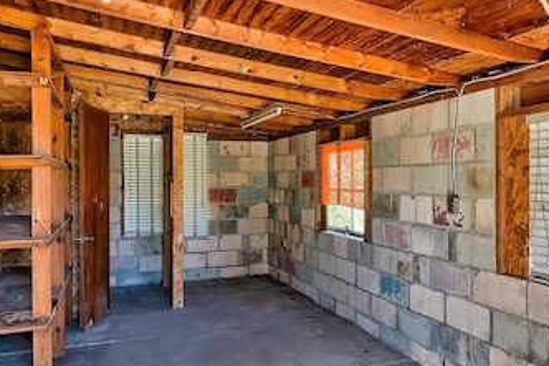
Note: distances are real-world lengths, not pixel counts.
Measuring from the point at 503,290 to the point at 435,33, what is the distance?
173 centimetres

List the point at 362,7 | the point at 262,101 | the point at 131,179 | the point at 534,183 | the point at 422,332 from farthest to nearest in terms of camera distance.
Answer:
the point at 131,179 → the point at 262,101 → the point at 422,332 → the point at 534,183 → the point at 362,7

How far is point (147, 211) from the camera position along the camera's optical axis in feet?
23.8

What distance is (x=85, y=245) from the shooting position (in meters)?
5.06

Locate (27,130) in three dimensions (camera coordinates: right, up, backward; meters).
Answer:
(-2.78, 0.59, -5.82)

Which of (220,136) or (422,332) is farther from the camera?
(220,136)

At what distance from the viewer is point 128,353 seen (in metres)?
4.39

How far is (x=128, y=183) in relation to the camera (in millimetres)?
7184

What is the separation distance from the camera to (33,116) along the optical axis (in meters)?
3.20

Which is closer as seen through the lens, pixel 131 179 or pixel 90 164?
pixel 90 164

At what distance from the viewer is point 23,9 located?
10.3ft

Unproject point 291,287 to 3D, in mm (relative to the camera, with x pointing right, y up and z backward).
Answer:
(272, -1484, -6785)

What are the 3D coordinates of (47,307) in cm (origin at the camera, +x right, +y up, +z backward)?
(-144, -80, -322)

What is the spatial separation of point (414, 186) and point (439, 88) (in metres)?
0.85

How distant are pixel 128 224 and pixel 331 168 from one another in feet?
10.6

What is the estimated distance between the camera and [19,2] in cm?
304

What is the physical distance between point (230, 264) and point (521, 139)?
5.43m

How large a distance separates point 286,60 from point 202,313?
3256mm

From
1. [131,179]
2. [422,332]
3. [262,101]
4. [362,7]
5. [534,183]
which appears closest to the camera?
[362,7]

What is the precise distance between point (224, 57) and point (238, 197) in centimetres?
427

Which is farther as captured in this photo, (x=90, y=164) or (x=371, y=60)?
(x=90, y=164)

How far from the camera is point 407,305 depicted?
162 inches

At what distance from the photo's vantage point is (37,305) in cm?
323
